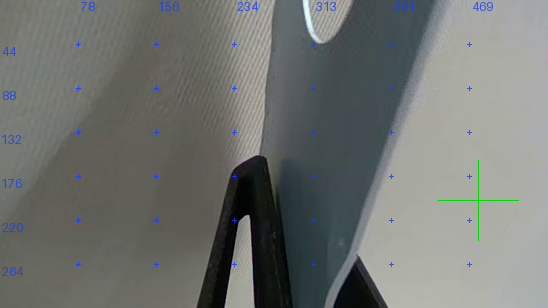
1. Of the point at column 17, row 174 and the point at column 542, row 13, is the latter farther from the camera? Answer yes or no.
yes
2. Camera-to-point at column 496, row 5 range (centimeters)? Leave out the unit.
22.5
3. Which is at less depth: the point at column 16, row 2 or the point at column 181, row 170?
point at column 16, row 2
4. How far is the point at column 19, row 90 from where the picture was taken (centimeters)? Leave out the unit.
12.4
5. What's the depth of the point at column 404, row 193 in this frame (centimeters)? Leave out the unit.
24.3
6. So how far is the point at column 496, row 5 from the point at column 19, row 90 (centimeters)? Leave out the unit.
19.0
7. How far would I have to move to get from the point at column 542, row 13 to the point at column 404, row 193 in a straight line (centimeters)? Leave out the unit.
10.1
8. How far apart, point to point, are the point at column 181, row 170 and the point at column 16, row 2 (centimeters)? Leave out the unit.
6.9
